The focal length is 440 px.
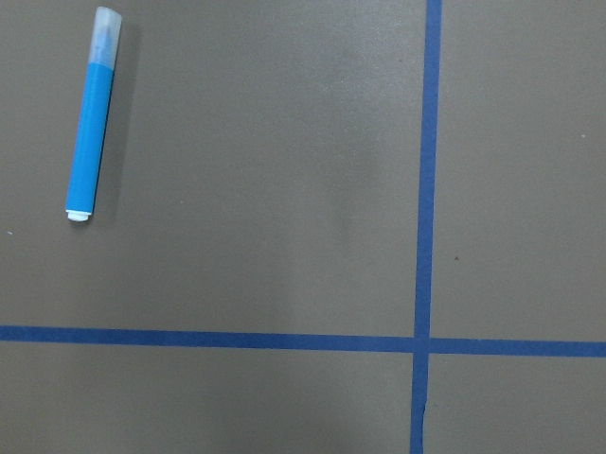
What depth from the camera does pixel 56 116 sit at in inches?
11.11

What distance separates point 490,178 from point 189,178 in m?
0.195

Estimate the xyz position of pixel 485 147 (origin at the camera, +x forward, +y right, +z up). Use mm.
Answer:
(285, 119, 51)

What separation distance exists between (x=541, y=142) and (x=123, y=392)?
316 mm

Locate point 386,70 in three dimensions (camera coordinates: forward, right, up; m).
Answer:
(0.285, 0.054, 0.101)

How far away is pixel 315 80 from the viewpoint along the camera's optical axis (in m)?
0.284

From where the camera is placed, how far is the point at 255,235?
0.283 metres

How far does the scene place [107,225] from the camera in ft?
0.926

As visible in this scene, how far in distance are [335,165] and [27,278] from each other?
0.212m

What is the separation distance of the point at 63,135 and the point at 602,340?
0.375 meters

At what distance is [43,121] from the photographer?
282 millimetres

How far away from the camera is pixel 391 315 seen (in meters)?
0.284

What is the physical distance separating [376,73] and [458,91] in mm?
55

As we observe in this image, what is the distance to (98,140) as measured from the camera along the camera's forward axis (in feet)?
0.901

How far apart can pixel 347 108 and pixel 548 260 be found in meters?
0.165

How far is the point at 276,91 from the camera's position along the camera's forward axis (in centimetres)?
28.4

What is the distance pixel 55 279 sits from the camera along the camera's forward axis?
282 millimetres

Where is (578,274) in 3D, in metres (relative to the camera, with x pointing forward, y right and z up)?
(0.285, 0.180, -0.032)
